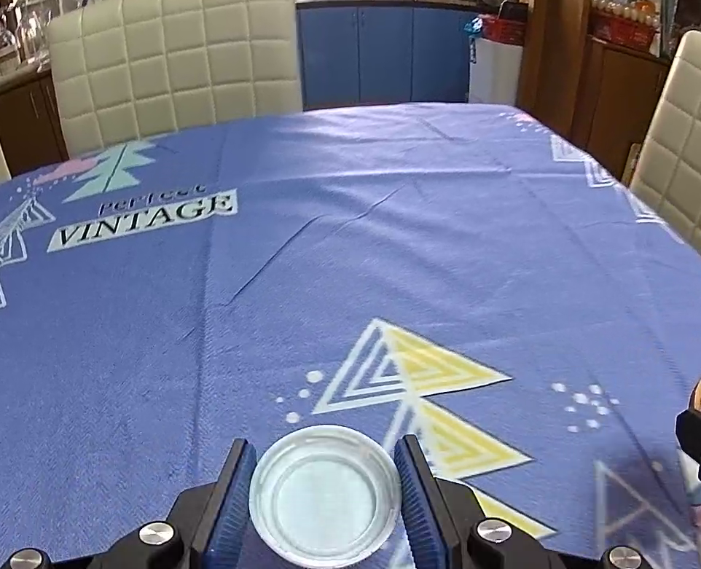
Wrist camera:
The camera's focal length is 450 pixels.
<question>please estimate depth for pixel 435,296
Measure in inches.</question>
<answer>10.3 in or so.</answer>
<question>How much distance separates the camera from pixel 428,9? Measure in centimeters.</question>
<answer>The depth is 263.7 cm.</answer>
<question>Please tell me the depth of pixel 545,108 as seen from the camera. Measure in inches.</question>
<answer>Looks like 69.6 in.</answer>
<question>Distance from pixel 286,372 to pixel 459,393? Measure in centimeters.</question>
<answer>About 8.6 cm.</answer>
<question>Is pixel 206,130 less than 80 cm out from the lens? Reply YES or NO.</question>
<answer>YES</answer>
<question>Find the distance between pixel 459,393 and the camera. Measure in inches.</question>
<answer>Approximately 8.2 in.</answer>
